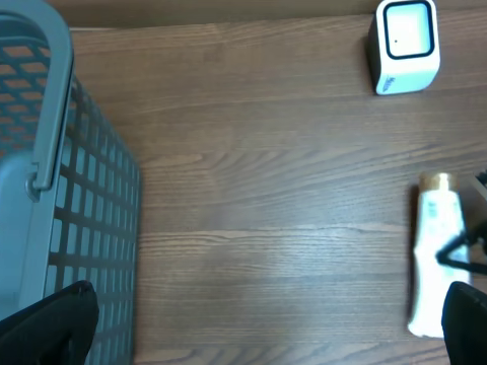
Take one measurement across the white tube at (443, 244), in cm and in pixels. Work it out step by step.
Physical span ≈ 21.8 cm
Edge pixels: (436, 337), (449, 174)
Span in the image = √((449 − 436)² + (337 − 174)²) = 164 px
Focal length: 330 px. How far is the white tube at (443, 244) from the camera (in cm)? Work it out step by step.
Depth = focal length × physical span ÷ span in the image = 330 × 21.8 ÷ 164 = 43.9 cm
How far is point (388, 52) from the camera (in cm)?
48.5
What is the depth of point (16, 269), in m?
0.477
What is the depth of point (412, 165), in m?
0.507
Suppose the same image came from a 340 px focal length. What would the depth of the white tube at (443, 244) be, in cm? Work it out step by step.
Depth = focal length × physical span ÷ span in the image = 340 × 21.8 ÷ 164 = 45.2 cm
